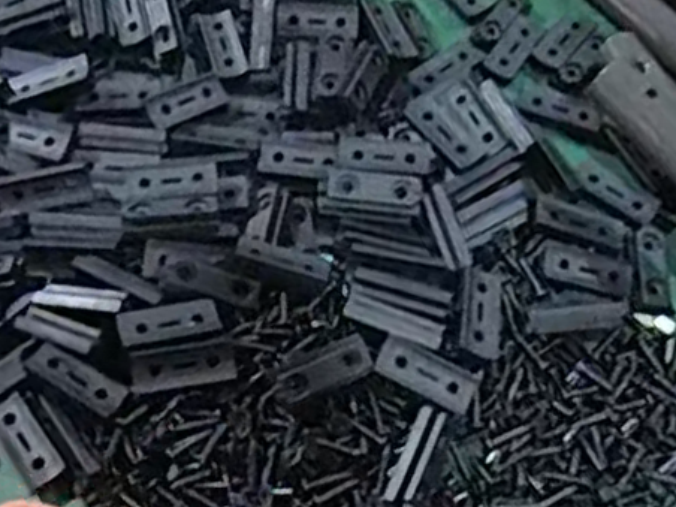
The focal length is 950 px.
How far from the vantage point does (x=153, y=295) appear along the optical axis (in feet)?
1.09

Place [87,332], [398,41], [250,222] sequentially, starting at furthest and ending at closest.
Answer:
1. [398,41]
2. [250,222]
3. [87,332]

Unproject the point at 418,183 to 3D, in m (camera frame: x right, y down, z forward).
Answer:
(0.030, -0.026, 0.360)

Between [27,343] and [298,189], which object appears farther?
[298,189]

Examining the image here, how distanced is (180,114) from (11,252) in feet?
0.28

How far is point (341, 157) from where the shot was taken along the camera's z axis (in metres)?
0.36

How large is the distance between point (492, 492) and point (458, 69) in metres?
0.18

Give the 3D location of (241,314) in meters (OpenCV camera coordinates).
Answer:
(-0.034, 0.022, 0.338)

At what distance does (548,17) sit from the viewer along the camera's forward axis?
16.92 inches

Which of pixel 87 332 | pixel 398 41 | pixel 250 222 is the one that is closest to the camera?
pixel 87 332

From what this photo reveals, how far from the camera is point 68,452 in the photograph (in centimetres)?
31.7

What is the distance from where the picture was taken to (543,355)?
0.34m

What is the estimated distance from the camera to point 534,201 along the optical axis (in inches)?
14.66

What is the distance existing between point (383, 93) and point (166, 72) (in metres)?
0.09

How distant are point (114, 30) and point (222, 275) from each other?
0.426 ft

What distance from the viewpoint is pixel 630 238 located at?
373 mm

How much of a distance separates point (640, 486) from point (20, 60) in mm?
286

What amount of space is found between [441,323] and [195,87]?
0.14 meters

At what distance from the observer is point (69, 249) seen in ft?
1.12

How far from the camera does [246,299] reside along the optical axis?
0.34 meters

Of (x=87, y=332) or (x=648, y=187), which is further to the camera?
(x=648, y=187)

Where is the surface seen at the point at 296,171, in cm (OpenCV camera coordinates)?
(-1.6, -3.2, 37.5)
